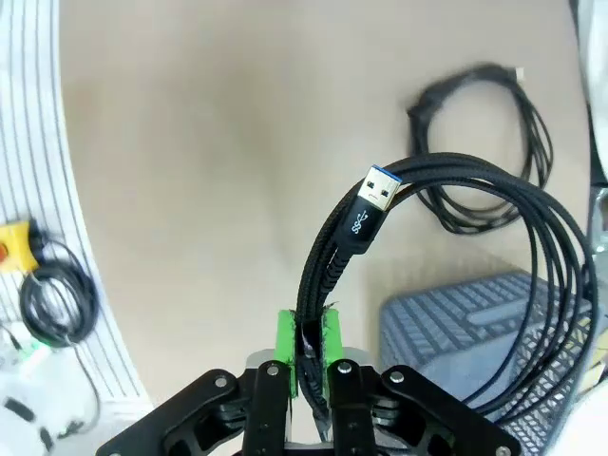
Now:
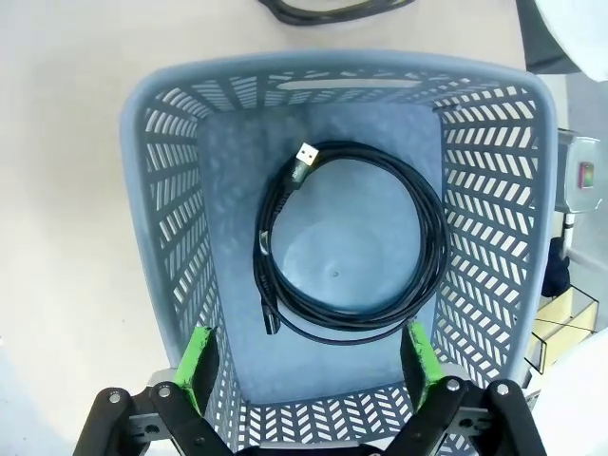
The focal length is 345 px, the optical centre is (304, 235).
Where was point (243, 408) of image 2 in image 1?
out of view
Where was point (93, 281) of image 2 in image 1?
hidden
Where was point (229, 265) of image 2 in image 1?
hidden
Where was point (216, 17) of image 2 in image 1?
[396, 222]
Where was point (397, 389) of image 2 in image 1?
hidden
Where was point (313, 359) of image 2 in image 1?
hidden
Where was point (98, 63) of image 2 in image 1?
[296, 256]
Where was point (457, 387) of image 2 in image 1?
on the gripper
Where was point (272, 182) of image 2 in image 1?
hidden
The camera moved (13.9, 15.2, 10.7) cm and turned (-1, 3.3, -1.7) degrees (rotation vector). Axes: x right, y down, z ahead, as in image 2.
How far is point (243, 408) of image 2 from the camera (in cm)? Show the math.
Match in image 1: out of view, so can't triangulate
Estimated depth ≈ 31.6 cm
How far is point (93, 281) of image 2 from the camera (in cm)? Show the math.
Match in image 1: hidden, so can't triangulate
Estimated depth ≈ 26.9 cm
